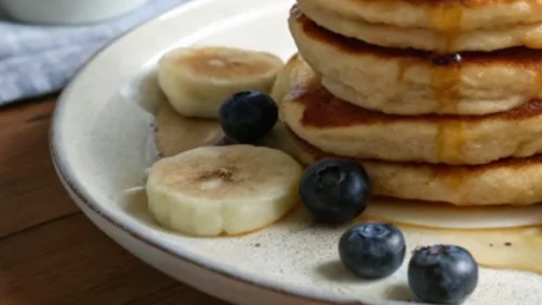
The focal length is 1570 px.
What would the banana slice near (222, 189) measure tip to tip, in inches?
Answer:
~1.6 inches
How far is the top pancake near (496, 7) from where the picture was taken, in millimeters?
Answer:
~429 millimeters
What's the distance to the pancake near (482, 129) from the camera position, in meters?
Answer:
~0.437 meters
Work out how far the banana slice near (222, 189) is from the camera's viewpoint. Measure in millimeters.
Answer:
~422 millimeters
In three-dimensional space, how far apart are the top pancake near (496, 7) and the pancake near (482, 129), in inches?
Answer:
~1.4 inches
